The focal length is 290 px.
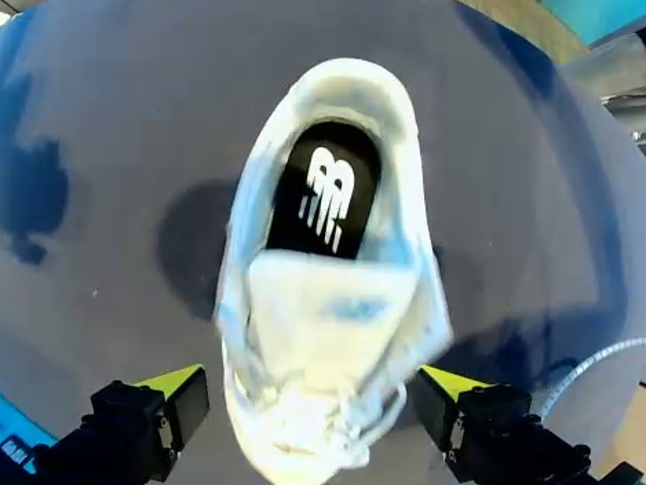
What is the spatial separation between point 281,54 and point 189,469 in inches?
16.05

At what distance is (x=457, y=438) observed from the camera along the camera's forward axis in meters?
0.063

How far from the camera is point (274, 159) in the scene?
0.134m

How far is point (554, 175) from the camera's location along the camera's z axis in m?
0.237

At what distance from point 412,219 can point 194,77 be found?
212 millimetres

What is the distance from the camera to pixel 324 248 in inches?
6.76

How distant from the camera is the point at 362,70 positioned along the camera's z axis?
9.8 centimetres

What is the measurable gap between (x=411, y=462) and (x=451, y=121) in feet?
1.096

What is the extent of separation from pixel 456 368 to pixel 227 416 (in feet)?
0.694

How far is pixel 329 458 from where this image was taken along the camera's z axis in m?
0.127

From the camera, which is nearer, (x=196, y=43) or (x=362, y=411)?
(x=362, y=411)

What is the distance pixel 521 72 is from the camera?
23.2 cm

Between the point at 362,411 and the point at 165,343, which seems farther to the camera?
the point at 165,343

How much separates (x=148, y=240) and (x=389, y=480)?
333 millimetres

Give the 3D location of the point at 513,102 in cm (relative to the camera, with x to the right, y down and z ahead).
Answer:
(19.8, -14.9, 23.1)

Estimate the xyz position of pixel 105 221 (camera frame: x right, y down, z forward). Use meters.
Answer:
(-0.187, -0.022, 0.200)

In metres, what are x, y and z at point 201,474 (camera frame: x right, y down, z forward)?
(-0.124, 0.239, 0.210)

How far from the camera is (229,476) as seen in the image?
0.699ft

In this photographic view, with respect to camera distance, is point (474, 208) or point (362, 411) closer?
point (362, 411)

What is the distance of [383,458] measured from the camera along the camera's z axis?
8.91 inches

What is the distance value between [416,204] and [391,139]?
33mm
